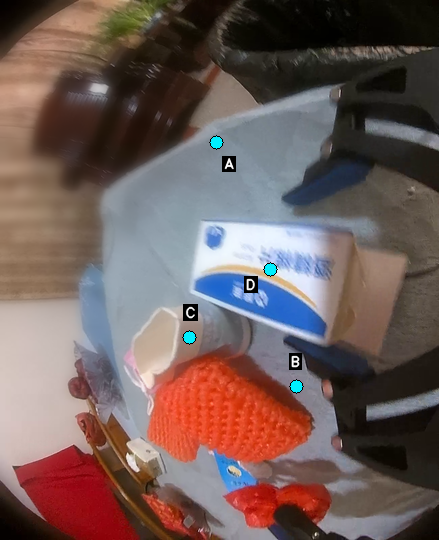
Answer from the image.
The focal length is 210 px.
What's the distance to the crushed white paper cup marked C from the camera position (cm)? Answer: around 10.6 cm
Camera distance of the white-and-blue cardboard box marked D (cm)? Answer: around 10.1 cm
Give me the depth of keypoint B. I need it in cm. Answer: around 13.1 cm
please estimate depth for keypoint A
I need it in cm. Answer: around 14.2 cm
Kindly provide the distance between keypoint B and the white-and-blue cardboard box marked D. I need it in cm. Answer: around 9.6 cm
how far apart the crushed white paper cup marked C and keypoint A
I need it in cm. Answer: around 14.2 cm
